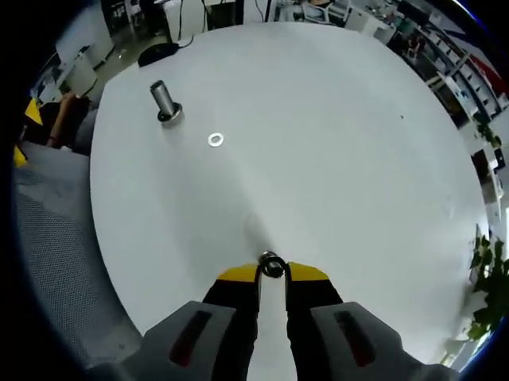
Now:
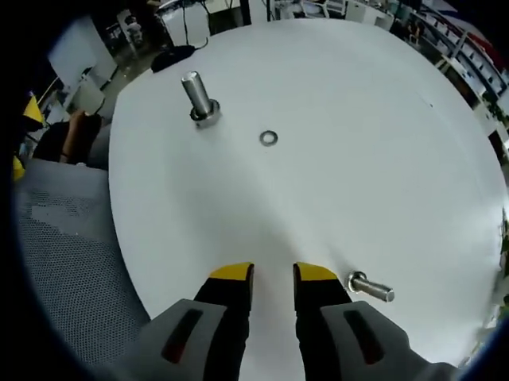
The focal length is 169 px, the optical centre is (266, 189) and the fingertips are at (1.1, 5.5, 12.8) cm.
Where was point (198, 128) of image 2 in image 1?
[163, 128]
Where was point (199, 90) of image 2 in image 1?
[164, 96]
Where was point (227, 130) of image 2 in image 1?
[185, 131]
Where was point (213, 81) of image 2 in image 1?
[183, 82]
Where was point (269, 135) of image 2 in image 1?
[217, 137]
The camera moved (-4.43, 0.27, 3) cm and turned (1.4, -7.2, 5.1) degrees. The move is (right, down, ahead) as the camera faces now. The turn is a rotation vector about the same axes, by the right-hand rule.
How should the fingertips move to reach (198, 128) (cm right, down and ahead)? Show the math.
Same point in image 1: (163, 128)
Lens distortion: too large to triangulate
Estimated depth ≈ 18.2 cm
Right of the camera ≈ -8.2 cm
Down from the camera ≈ -7.4 cm
Offset = (right, down, depth) - fingertips = (-8.2, -7.4, 18.2) - (1.1, 5.5, 12.8) = (-9.3, -12.9, 5.4) cm
Would closing now pinch that exact spot? no
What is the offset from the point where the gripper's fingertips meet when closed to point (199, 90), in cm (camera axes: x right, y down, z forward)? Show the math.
Same point in image 1: (164, 96)
Lens distortion: too large to triangulate
Estimated depth ≈ 13.7 cm
Right of the camera ≈ -6.7 cm
Down from the camera ≈ -10.0 cm
Offset = (right, down, depth) - fingertips = (-6.7, -10.0, 13.7) - (1.1, 5.5, 12.8) = (-7.8, -15.5, 0.9) cm
Would closing now pinch that exact spot? no
